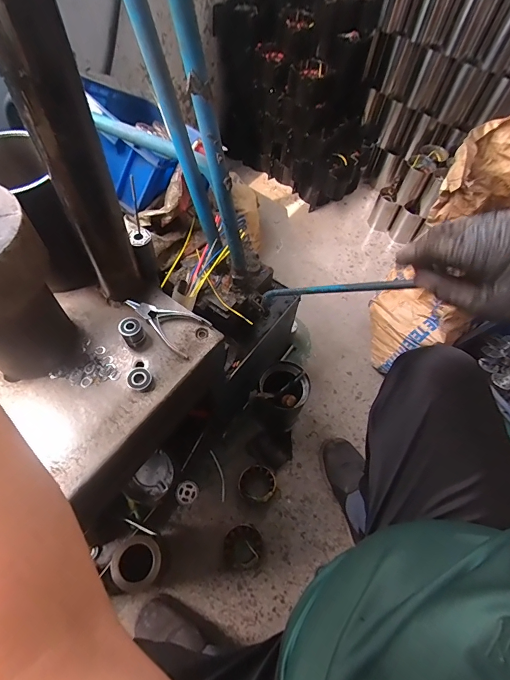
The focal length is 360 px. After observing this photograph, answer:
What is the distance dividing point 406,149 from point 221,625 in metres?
1.601

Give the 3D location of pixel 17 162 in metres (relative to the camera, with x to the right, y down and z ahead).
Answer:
(-0.327, -0.245, 0.492)

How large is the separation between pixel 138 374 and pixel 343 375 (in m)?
0.672

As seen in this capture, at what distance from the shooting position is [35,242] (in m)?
0.389

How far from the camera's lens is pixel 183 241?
77.2cm

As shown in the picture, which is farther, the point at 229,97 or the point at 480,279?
the point at 229,97

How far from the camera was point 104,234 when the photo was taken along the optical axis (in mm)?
474

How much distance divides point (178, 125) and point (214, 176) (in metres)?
0.080

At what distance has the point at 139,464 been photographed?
31.92 inches

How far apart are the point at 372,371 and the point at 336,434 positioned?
22.4cm

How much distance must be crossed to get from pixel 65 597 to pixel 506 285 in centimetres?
35.8

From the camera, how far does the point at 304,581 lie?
30.06 inches

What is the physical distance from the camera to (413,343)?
3.022 feet

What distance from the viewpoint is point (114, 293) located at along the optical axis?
561 millimetres

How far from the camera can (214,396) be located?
928mm

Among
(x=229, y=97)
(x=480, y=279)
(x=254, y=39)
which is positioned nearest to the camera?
(x=480, y=279)

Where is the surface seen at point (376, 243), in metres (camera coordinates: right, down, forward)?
(0.446, -0.356, 1.315)

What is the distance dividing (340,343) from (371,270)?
33.1 centimetres

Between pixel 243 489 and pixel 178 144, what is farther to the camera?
pixel 243 489

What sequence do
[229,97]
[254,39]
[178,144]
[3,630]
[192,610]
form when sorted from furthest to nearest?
[229,97] > [254,39] > [192,610] > [178,144] > [3,630]

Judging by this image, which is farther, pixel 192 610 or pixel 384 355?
pixel 384 355

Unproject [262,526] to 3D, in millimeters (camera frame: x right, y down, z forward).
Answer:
(17, 427, 819)

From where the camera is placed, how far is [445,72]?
1.128m
